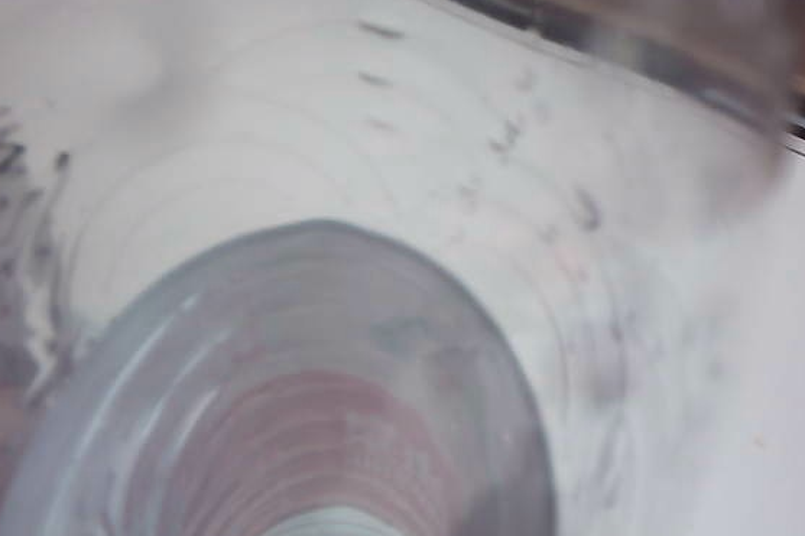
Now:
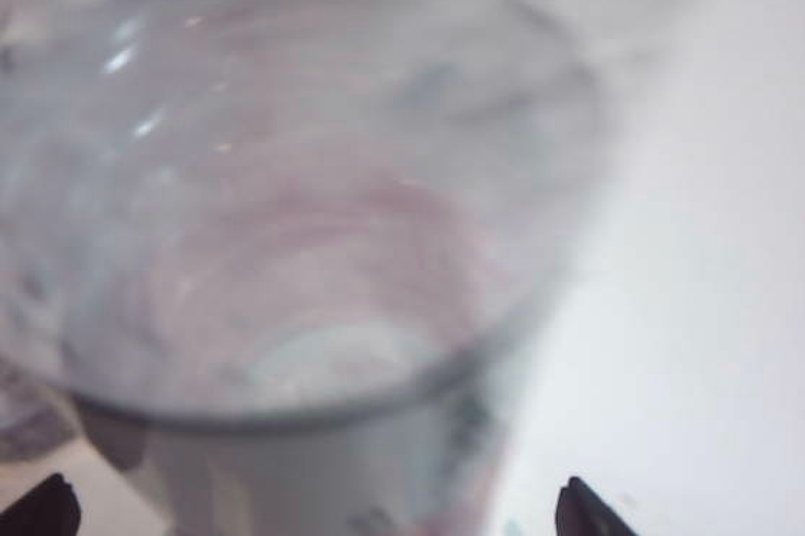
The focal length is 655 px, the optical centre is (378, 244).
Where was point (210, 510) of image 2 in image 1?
out of view
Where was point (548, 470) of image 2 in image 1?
out of view
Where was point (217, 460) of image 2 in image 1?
out of view
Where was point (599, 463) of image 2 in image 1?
out of view
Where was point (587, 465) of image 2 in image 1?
out of view
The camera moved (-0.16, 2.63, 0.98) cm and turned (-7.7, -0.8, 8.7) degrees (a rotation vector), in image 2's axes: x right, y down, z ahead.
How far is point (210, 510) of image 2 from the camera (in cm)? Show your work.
Match in image 1: out of view, so can't triangulate
Depth by eye ≈ 16.3 cm
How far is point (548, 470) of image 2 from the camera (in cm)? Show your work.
Match in image 1: out of view, so can't triangulate
Depth by eye ≈ 16.6 cm
